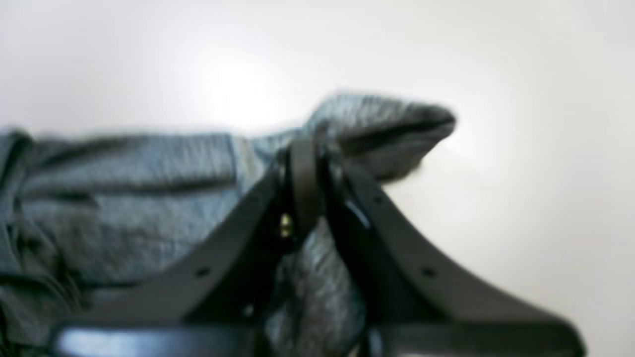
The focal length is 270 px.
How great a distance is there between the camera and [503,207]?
14.5 cm

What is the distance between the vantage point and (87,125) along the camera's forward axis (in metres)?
0.195

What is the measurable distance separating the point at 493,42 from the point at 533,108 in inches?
1.85

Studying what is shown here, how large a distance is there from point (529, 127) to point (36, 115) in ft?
1.112

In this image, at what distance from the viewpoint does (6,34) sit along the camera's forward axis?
235 millimetres

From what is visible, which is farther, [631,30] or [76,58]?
[76,58]

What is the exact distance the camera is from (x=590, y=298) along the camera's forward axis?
0.424ft

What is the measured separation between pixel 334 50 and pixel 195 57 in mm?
101

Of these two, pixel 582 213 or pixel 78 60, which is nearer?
pixel 582 213

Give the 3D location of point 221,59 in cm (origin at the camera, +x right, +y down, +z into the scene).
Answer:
(-7.0, -8.5, 19.3)

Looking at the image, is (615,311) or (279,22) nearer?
(615,311)

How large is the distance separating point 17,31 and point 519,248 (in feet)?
1.367

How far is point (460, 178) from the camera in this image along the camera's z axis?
0.151 m

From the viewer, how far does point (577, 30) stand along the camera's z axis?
0.526ft

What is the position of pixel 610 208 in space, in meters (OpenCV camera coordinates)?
(0.150, 0.015, 0.138)

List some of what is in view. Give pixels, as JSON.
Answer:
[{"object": "t-shirt", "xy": [387, 124]}]

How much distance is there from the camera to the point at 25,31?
232mm

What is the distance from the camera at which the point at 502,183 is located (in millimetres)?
148
